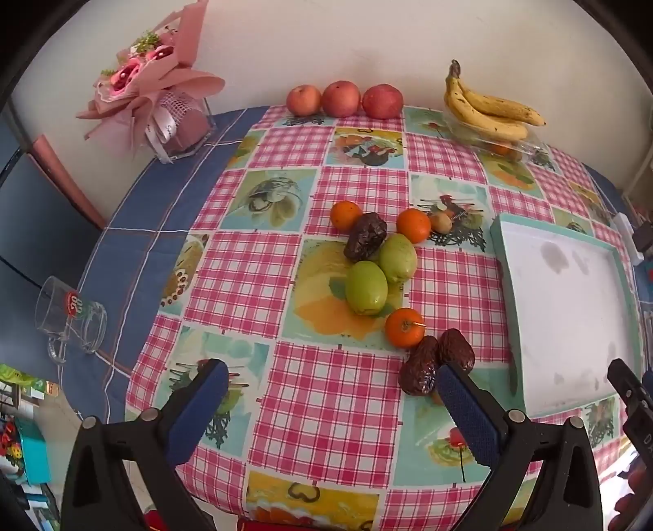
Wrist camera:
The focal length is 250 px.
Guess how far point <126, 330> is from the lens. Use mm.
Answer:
Its depth is about 255 millimetres.
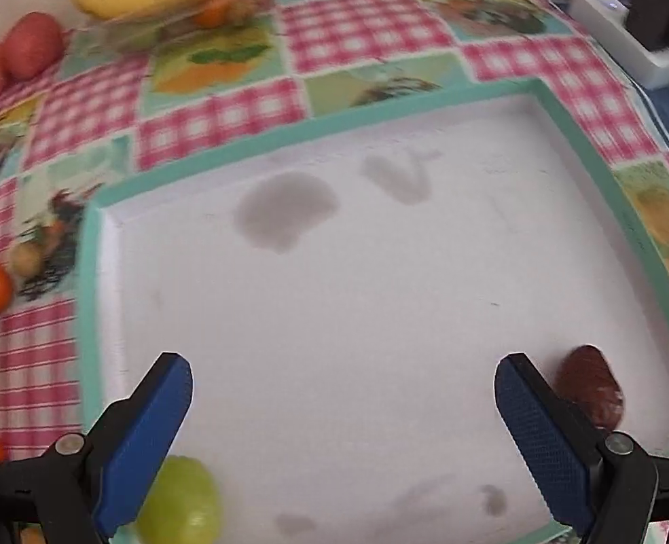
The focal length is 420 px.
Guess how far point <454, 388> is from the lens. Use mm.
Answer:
Its depth is about 184 millimetres.
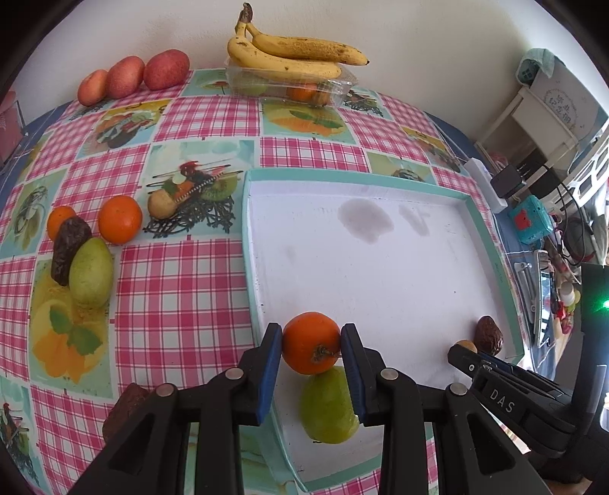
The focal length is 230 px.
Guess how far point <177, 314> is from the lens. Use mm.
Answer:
Its depth is about 142 millimetres.
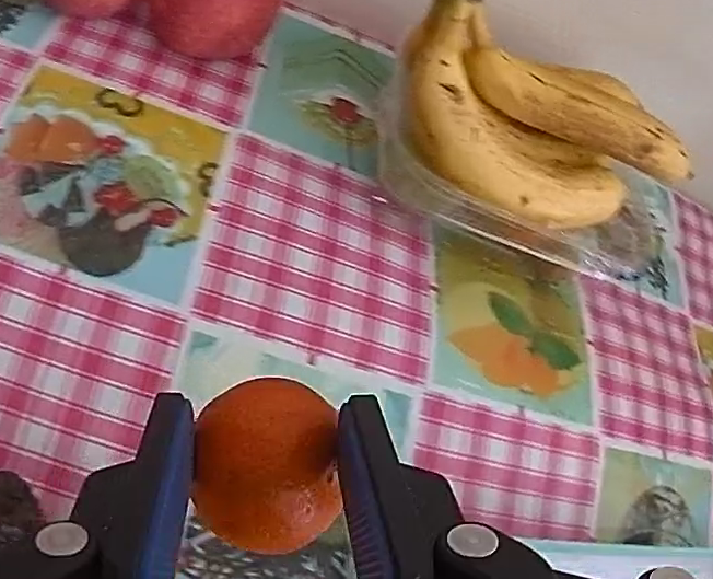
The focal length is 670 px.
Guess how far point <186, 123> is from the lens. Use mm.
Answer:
Its depth is about 354 millimetres.
